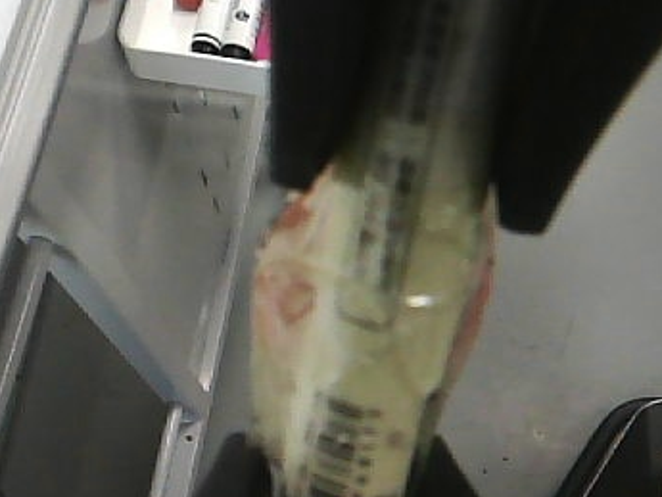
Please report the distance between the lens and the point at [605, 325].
around 111.4 cm
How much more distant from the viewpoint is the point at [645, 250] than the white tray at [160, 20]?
around 68.1 cm
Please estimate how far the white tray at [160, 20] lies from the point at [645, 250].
around 83.3 cm
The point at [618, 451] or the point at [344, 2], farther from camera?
the point at [618, 451]
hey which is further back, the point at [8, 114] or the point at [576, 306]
the point at [576, 306]
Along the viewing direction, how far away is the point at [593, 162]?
around 120.2 cm
